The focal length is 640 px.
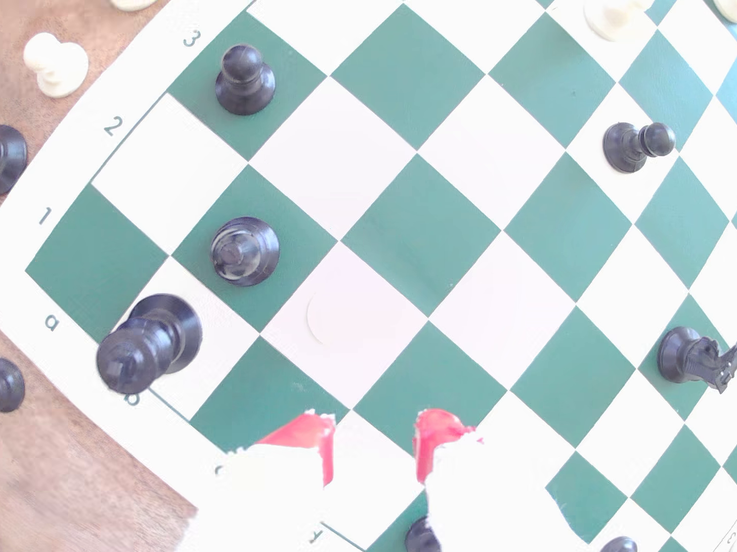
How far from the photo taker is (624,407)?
0.21 meters

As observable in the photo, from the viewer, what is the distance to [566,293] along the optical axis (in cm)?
20.3

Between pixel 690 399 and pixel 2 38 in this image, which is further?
pixel 690 399

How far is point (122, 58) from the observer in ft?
0.58

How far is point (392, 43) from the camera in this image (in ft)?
0.62

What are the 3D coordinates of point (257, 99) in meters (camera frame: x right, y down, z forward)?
(-0.033, -0.053, 0.179)

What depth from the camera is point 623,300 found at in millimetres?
206

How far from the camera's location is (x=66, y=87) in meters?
0.17

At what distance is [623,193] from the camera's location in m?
0.20

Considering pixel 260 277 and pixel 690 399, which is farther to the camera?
pixel 690 399

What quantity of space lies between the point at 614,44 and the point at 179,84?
0.15 meters

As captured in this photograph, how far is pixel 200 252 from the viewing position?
0.612 ft

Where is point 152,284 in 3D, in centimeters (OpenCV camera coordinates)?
(-6.6, 0.3, 18.5)

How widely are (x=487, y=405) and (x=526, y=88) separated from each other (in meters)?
0.11

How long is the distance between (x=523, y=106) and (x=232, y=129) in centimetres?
9.4

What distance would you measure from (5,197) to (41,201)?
16 millimetres

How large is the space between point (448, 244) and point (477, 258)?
1.1cm

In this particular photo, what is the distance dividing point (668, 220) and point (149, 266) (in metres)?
0.18

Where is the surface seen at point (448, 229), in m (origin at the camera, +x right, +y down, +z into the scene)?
(0.025, -0.014, 0.196)

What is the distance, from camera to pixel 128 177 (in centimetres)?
18.1
